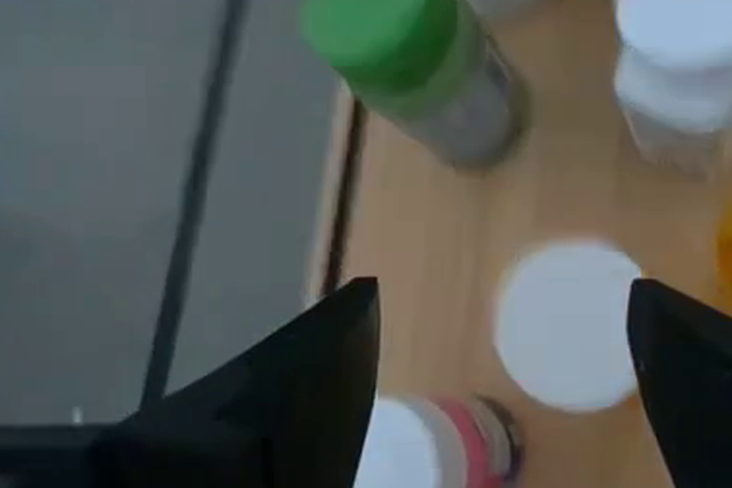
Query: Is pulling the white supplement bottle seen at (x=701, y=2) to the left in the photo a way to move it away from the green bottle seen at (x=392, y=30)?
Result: no
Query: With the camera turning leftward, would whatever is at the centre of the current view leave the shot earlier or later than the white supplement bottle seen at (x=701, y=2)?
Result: later
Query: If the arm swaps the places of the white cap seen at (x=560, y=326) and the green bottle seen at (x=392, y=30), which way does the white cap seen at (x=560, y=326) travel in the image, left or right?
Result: left
